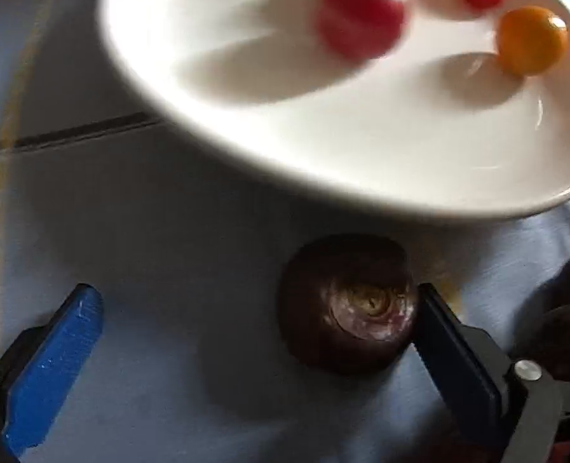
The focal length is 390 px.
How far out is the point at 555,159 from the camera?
13.1cm

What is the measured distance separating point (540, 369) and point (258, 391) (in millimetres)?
77

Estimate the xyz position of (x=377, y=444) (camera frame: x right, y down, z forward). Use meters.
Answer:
(0.029, 0.066, 0.105)

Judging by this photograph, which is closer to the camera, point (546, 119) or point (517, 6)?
point (546, 119)

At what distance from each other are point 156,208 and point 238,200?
0.096ft

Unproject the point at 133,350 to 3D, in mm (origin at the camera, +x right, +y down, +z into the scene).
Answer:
(-46, 38, 111)

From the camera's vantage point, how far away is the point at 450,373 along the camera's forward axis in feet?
0.294

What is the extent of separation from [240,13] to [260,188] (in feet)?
0.322

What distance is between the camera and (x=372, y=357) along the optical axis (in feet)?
0.328

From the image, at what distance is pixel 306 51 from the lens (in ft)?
0.524

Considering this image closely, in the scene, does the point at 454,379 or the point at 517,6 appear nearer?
the point at 454,379

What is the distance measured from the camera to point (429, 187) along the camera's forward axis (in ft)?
0.420

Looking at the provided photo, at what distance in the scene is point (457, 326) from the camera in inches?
3.69

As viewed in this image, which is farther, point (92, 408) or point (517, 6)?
point (517, 6)

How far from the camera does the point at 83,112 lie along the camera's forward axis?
146 mm

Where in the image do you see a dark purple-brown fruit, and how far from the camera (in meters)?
[347,305], 0.102 meters

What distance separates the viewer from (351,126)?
14.2cm

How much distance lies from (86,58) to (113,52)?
67 mm
